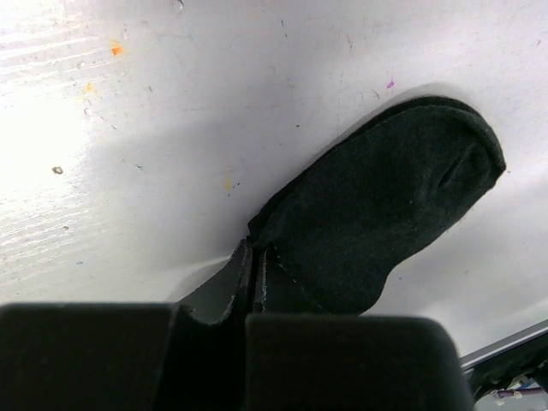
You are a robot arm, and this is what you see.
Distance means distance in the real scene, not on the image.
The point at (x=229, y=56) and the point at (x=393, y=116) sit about 7.0 centimeters from each other.
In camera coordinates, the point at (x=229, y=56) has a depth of 10.5 centimeters.
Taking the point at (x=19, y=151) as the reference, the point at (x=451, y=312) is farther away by 15.7 centimeters.
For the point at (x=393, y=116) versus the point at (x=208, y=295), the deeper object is the point at (x=393, y=116).
